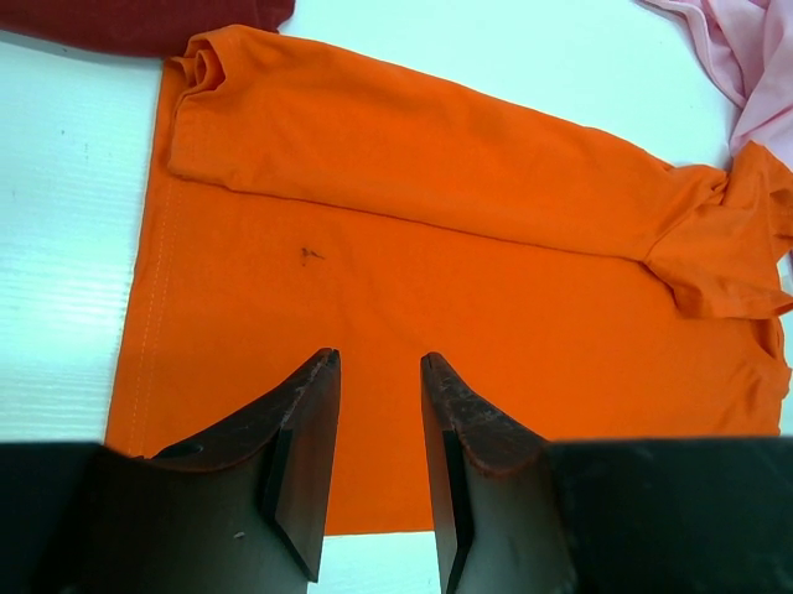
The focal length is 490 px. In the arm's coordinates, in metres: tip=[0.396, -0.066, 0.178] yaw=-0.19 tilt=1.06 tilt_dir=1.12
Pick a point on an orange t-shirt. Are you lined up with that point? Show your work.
Orange t-shirt: at (351, 203)
Spot straight below the gripper: (283, 358)
Error right in the image ≈ 0.040 m
Error up in the image ≈ 0.099 m
Image right, in the arm's axes = (cos(yaw), sin(yaw)) = (cos(-0.19), sin(-0.19)) = (0.982, -0.189)
Image up, in the arm's axes = (-sin(yaw), cos(yaw)) = (0.189, 0.982)
Move = error right × image right + error up × image up = 0.040 × (0.982, -0.189) + 0.099 × (0.189, 0.982) = (0.058, 0.090) m
Goal = tip + move = (0.396, -0.066) + (0.058, 0.090) = (0.454, 0.024) m
Length of the move = √(0.058² + 0.090²) = 0.107 m
Lined up (within 0.02 m)? 0.107 ≥ 0.02, so no
